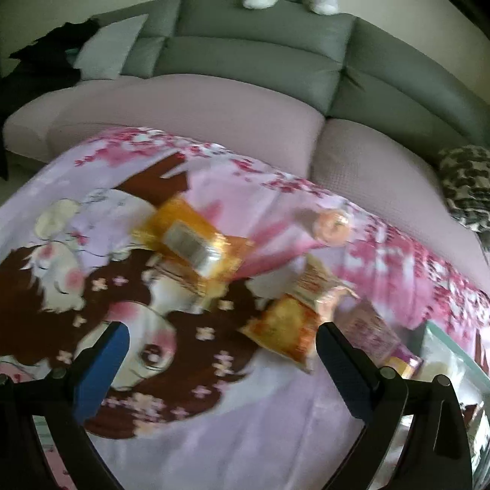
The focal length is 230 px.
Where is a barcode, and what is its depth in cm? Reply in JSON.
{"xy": [191, 247], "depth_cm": 17.9}
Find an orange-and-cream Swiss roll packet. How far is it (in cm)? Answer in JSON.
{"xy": [285, 329], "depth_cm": 17.0}
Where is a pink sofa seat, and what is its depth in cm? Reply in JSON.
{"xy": [260, 123], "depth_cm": 45.3}
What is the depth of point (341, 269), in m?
0.234
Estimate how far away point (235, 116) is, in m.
0.455
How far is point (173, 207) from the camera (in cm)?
20.0
